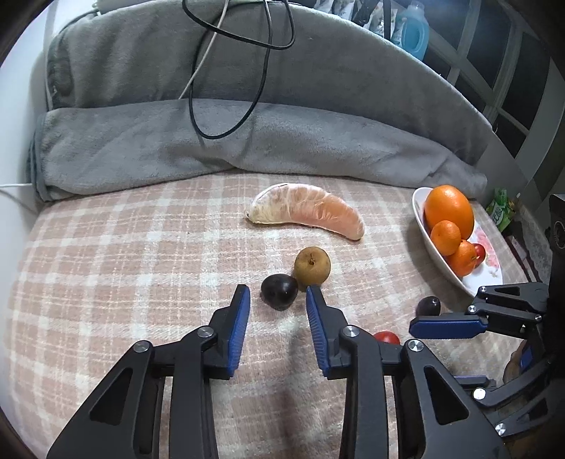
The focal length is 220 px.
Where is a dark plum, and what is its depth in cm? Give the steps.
Position in the image: (279, 290)
Edge pixels: (268, 305), (289, 275)
Apparent span = √((289 - 268)² + (305 - 275)²) = 37 px
True span ≈ 2.4 cm
Depth = focal length × true span / apparent span = 220 × 2.4 / 37 = 14.3 cm
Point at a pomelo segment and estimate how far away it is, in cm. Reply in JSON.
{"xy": [307, 210], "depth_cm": 19.2}
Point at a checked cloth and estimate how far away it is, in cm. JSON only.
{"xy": [106, 254], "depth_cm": 13.4}
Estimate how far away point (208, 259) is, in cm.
15.6
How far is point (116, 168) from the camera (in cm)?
16.7
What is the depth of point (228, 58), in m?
0.171
